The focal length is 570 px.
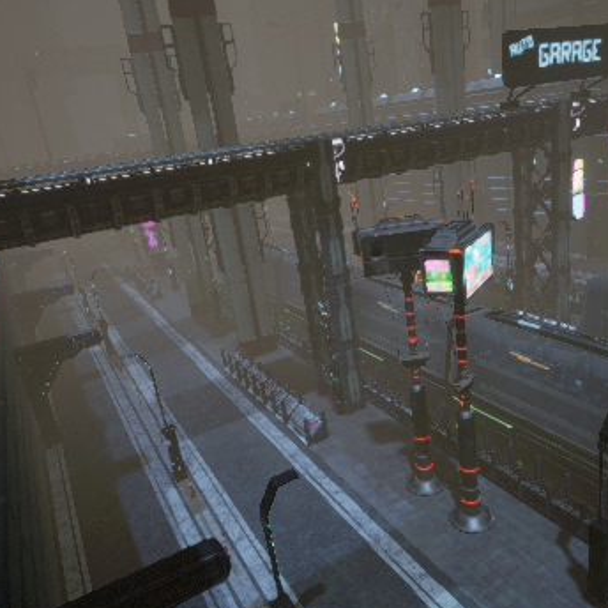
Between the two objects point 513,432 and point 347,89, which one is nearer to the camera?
point 513,432

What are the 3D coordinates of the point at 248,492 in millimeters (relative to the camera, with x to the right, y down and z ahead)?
(-2025, 7108, 21268)

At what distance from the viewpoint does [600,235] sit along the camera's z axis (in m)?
41.8

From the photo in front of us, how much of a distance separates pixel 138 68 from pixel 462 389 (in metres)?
31.6

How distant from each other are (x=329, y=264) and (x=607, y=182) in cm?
2775

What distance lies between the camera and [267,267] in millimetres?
39878

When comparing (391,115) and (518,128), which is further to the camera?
(391,115)

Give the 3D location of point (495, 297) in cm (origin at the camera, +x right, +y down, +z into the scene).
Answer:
(1303, -38, 3729)

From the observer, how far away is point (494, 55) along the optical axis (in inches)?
1966

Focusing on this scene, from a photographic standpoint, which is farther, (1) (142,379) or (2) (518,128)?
(1) (142,379)

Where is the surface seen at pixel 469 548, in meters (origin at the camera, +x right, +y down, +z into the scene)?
(5.05, 7.45, 16.61)

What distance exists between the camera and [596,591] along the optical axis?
13.7 m

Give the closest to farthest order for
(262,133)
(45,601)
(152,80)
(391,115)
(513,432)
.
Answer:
(45,601)
(513,432)
(152,80)
(391,115)
(262,133)

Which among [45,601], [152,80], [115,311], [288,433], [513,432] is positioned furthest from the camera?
[115,311]

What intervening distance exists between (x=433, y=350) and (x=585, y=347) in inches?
385

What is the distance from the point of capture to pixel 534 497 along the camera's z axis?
17.5 m

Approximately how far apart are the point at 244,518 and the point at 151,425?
9645 mm

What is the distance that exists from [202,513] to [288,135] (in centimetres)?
6703

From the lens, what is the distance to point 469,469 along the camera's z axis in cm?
1696

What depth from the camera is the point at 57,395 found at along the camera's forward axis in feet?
109

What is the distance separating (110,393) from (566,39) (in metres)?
28.3

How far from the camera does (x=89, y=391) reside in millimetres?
32925

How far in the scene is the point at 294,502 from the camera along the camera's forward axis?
795 inches
